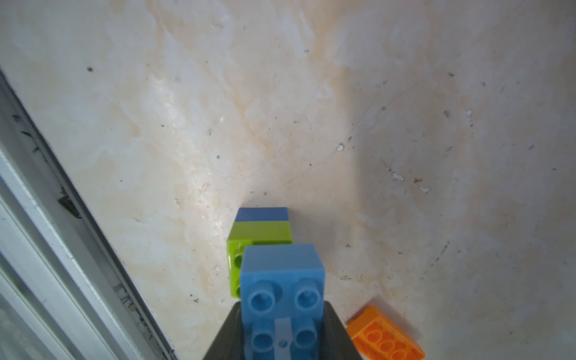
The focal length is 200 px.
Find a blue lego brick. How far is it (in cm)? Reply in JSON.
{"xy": [273, 336], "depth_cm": 7.0}
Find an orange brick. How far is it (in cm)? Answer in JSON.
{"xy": [381, 340], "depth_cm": 16.0}
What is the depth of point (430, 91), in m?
0.12
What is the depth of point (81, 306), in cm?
14.2
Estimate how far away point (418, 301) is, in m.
0.16
